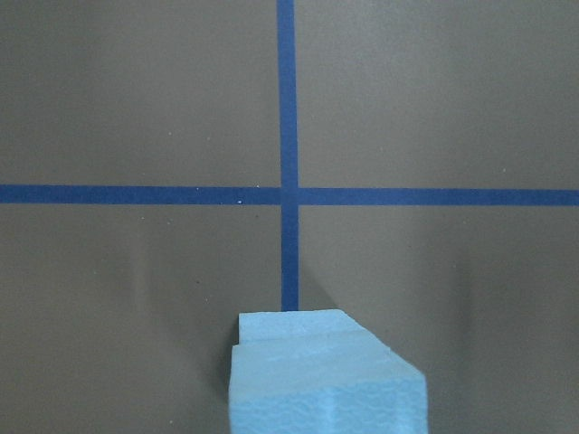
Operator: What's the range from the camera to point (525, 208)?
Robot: 25.8 cm.
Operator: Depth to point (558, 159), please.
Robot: 26.1 cm.
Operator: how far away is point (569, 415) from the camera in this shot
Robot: 26.1 cm.
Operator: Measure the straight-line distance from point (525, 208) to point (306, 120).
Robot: 14.5 cm.
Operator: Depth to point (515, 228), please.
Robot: 25.7 cm.
